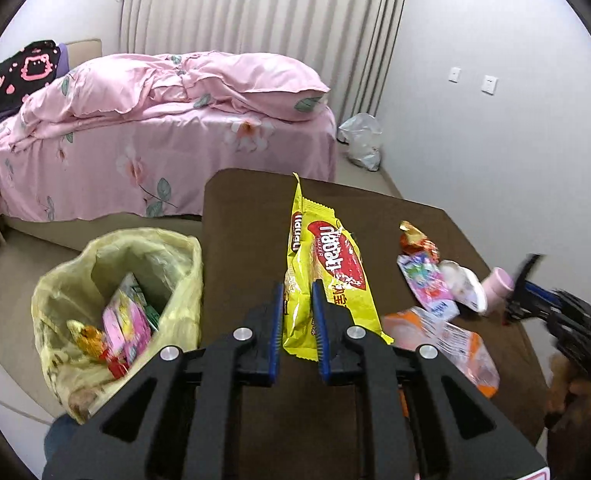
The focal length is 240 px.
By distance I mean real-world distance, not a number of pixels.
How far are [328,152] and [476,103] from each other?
0.918 metres

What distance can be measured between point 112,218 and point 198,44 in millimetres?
2003

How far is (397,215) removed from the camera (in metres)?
0.422

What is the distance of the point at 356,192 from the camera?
17.50 inches

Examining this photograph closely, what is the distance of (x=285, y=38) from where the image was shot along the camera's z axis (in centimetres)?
151.1

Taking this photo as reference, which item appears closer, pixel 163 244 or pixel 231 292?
pixel 231 292

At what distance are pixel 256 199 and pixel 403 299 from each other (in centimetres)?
24.8

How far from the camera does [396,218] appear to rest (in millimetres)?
416

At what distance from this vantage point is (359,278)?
0.453ft

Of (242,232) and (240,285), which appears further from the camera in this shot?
(242,232)

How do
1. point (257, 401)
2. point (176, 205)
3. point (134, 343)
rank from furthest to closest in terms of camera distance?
point (176, 205), point (134, 343), point (257, 401)

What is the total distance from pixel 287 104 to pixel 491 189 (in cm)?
88.9

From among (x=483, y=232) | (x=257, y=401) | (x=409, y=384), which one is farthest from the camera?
(x=483, y=232)

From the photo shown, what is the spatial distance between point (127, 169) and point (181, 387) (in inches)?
23.68

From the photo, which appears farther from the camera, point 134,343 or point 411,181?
point 411,181

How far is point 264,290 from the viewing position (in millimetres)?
232

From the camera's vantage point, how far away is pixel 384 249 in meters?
0.334

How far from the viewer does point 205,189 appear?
350 millimetres

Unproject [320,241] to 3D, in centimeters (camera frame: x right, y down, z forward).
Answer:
(1.6, 0.1, 15.5)

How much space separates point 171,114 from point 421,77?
1594 millimetres

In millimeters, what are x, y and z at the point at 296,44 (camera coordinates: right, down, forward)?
(6, -1714, 1554)

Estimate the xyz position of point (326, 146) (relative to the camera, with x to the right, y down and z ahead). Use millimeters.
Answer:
(67, -202, 479)

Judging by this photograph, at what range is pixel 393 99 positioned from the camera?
1594 millimetres
